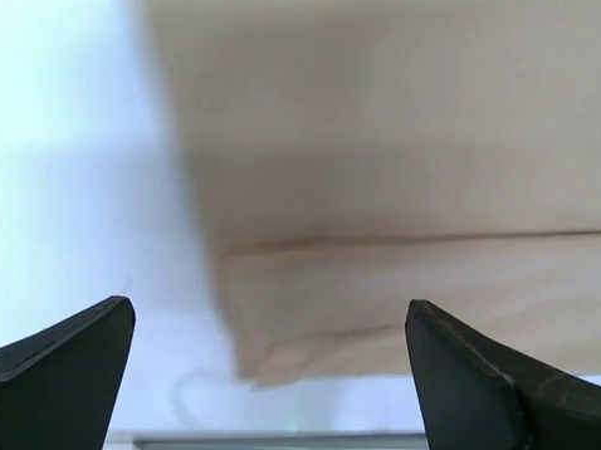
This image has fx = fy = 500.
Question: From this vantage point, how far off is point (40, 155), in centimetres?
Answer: 21.0 centimetres

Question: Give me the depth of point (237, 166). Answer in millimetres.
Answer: 207 millimetres

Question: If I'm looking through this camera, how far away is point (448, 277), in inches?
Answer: 9.1 inches

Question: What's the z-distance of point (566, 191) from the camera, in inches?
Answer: 8.1 inches

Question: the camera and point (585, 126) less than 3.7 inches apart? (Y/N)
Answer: N

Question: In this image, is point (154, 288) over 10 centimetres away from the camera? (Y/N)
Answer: Y

